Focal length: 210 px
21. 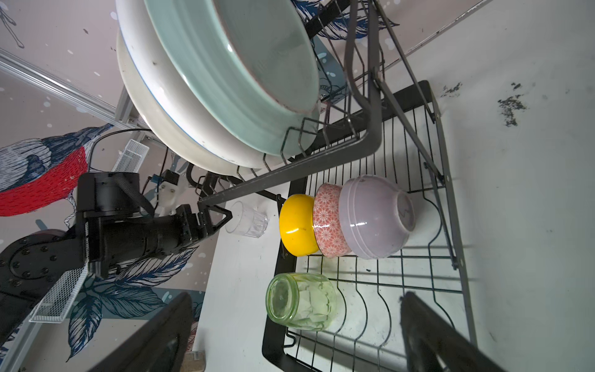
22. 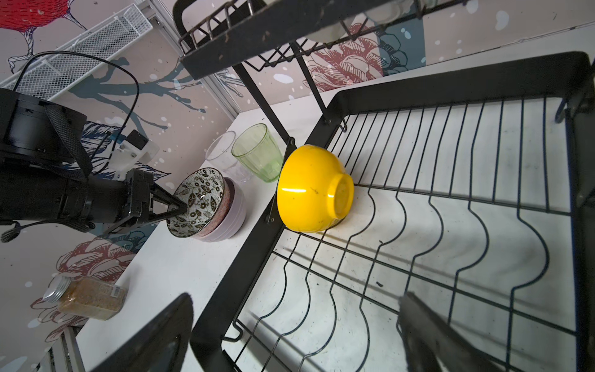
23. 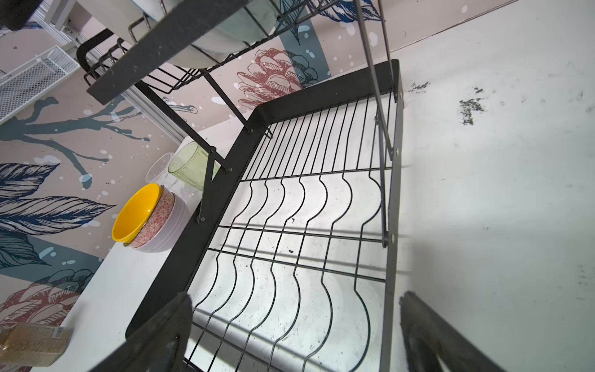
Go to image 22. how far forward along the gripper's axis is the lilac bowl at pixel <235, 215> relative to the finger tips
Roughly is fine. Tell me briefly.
Roughly 0.24 m ahead of the tips.
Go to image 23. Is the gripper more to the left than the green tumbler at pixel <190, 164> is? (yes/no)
no
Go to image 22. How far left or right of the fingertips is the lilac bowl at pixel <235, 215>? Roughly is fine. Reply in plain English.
0.10 m to the left to line up with the lilac bowl at pixel <235, 215>.
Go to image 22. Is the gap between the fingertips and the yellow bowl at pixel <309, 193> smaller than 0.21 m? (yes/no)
yes
